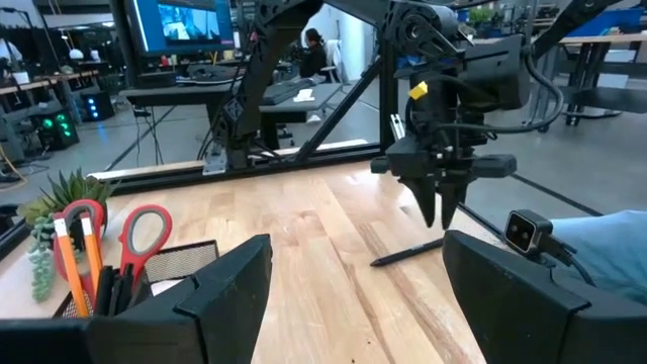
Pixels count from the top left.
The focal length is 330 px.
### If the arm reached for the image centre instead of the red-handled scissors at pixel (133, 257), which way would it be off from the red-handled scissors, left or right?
right

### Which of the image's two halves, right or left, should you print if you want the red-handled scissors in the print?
left

